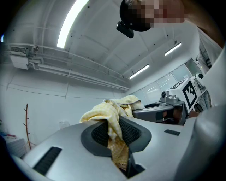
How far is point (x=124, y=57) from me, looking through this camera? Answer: 2.52 m.
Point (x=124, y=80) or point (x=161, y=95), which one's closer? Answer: Point (x=161, y=95).
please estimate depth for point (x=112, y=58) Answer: 2.48 m.
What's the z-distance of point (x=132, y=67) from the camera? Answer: 2.85 m.
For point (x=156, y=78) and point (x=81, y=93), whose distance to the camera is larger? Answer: Point (x=156, y=78).
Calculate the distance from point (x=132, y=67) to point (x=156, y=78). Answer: 1.68 m.
